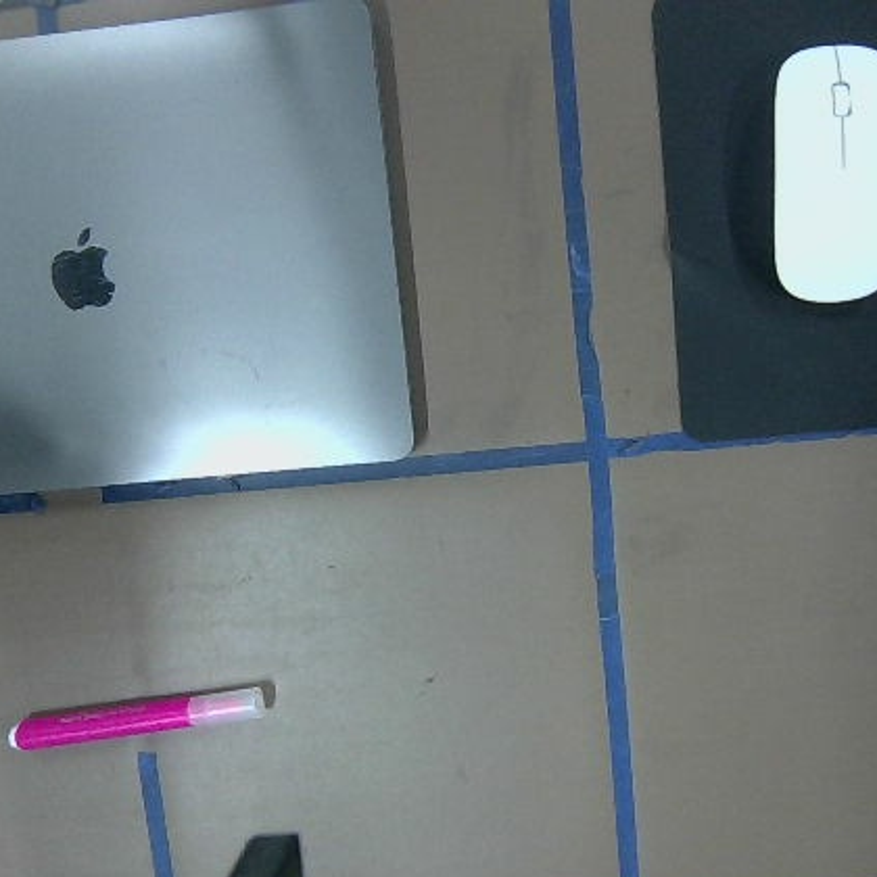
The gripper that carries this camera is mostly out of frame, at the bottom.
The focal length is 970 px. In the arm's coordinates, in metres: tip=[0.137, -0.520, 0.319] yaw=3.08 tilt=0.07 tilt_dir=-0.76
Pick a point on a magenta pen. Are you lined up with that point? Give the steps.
Magenta pen: pixel (132, 719)
Spot straight below the gripper: (581, 572)
Offset right in the picture ≈ -0.232 m
Offset up in the picture ≈ -0.070 m
Picture right, in the arm's axes = (cos(yaw), sin(yaw)) = (cos(3.08), sin(3.08)) = (-0.998, 0.062)
Picture up, in the arm's axes = (-sin(yaw), cos(yaw)) = (-0.062, -0.998)
Move = offset right × picture right + offset up × picture up = -0.232 × (-0.998, 0.062) + (-0.070) × (-0.062, -0.998) = (0.236, 0.055) m
New position = tip + move = (0.137, -0.520) + (0.236, 0.055) = (0.373, -0.465) m
Distance to move = √(0.236² + 0.055²) = 0.242 m
Lined up (within 0.02 m)? 0.242 ≥ 0.02, so no
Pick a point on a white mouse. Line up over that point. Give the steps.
White mouse: pixel (842, 168)
Spot straight below the gripper: (581, 572)
Offset right in the picture ≈ 0.120 m
Offset up in the picture ≈ 0.184 m
Picture right, in the arm's axes = (cos(yaw), sin(yaw)) = (cos(3.08), sin(3.08)) = (-0.998, 0.062)
Picture up, in the arm's axes = (-sin(yaw), cos(yaw)) = (-0.062, -0.998)
Move = offset right × picture right + offset up × picture up = 0.120 × (-0.998, 0.062) + 0.184 × (-0.062, -0.998) = (-0.131, -0.176) m
New position = tip + move = (0.137, -0.520) + (-0.131, -0.176) = (0.006, -0.696) m
Distance to move = √((-0.131)² + (-0.176)²) = 0.219 m
Lined up before the move (within 0.02 m)? 0.219 ≥ 0.02, so no
